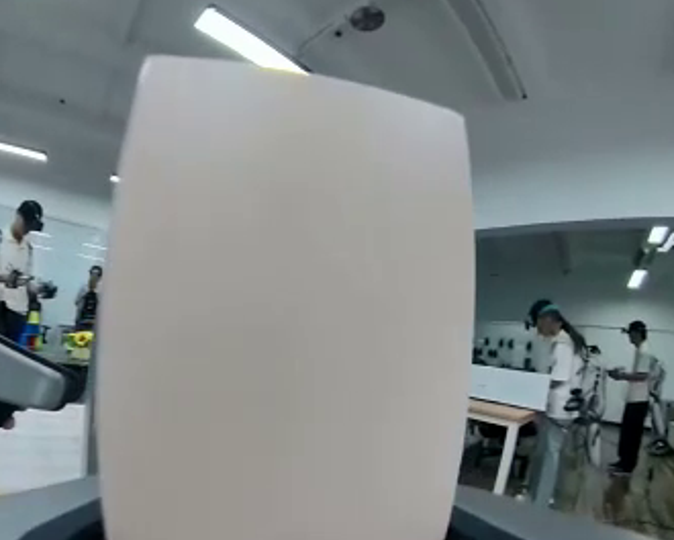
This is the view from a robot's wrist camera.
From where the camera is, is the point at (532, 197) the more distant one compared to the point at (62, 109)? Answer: no
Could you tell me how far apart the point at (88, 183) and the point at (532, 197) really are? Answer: approximately 19.3 feet
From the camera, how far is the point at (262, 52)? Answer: approximately 6.0 feet
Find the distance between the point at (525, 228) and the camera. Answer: approximately 7.9 feet
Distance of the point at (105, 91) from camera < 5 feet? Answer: no
